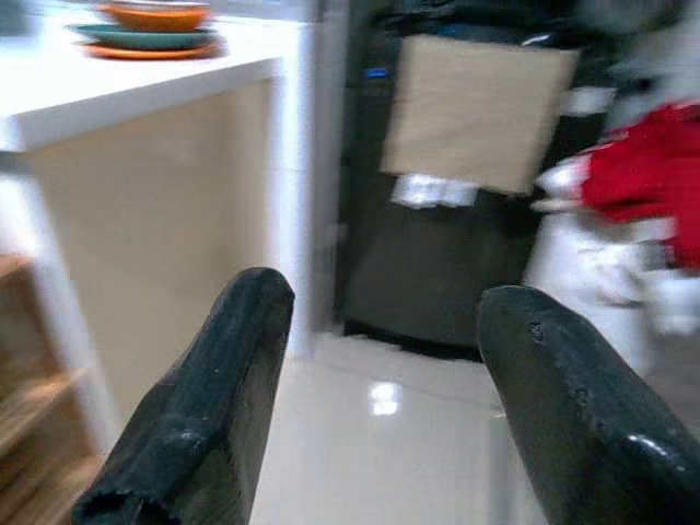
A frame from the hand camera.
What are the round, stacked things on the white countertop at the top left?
They look like dishes, with a bowl on top of plates.
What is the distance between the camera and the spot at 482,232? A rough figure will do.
About 98 cm from the camera.
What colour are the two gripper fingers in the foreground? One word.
Black
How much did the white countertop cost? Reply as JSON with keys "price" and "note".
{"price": null, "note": "can't tell the price from a photo"}
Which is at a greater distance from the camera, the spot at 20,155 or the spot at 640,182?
The spot at 640,182 is more distant.
